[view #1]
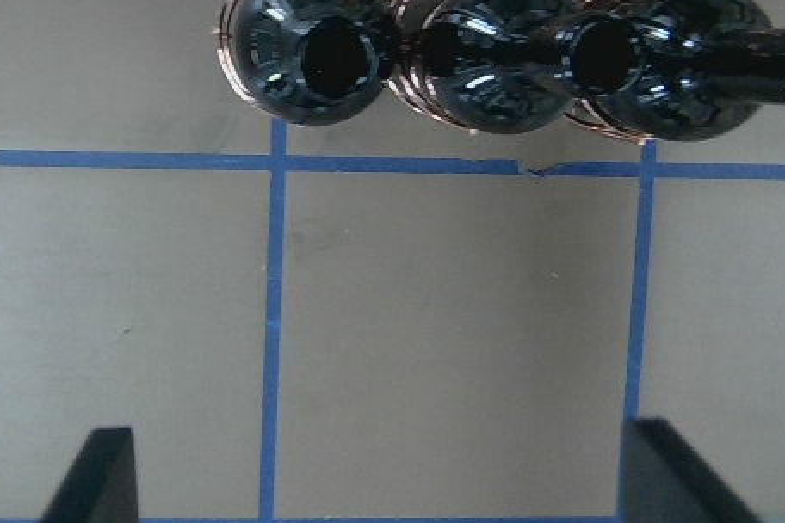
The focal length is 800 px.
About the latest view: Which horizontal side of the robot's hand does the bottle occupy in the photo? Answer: right
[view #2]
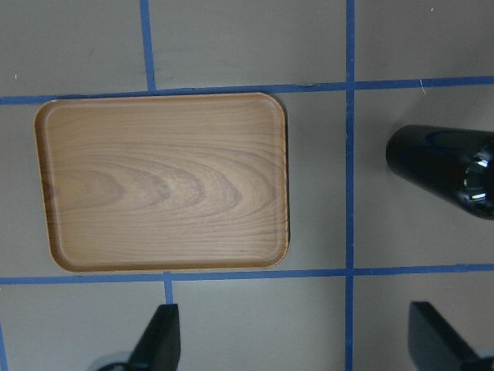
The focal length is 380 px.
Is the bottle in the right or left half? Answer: right
